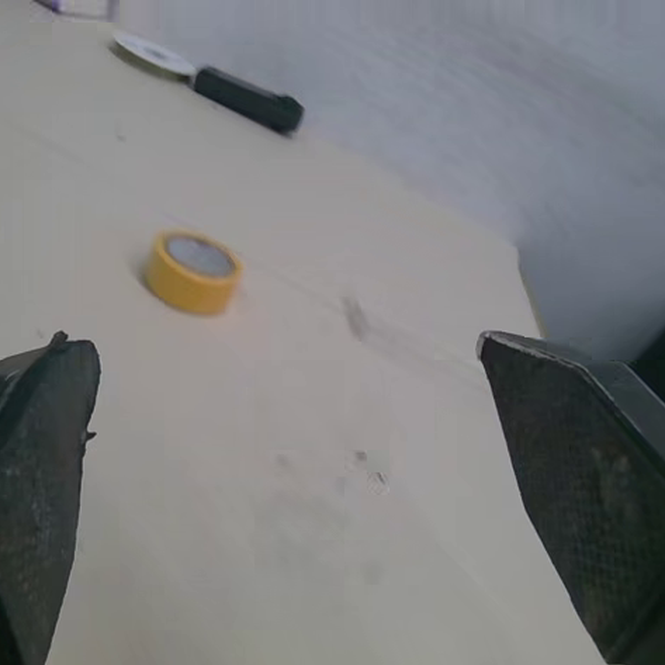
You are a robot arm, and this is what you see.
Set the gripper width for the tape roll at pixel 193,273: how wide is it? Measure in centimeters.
About 4.3 cm
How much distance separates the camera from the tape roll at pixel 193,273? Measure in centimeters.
About 26.2 cm
